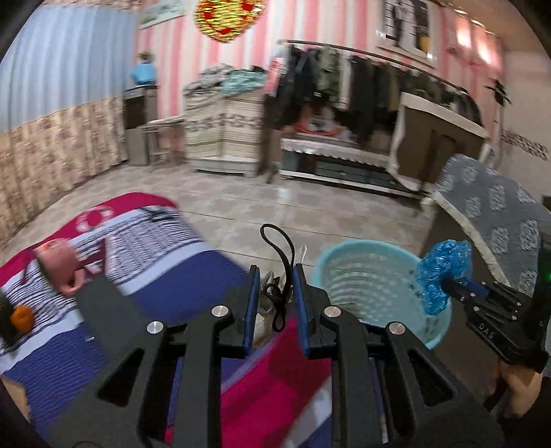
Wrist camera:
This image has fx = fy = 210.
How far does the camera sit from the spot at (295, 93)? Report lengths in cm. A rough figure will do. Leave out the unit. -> 150
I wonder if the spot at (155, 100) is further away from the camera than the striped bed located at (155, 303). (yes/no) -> Yes
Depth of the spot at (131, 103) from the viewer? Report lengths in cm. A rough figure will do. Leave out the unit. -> 190
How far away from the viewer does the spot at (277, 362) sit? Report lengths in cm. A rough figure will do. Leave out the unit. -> 18
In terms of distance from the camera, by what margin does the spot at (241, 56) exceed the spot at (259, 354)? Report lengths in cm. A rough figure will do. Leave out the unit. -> 160
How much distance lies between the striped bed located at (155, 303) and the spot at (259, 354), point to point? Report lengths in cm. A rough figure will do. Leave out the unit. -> 14
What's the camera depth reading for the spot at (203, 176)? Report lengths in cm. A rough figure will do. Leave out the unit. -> 198
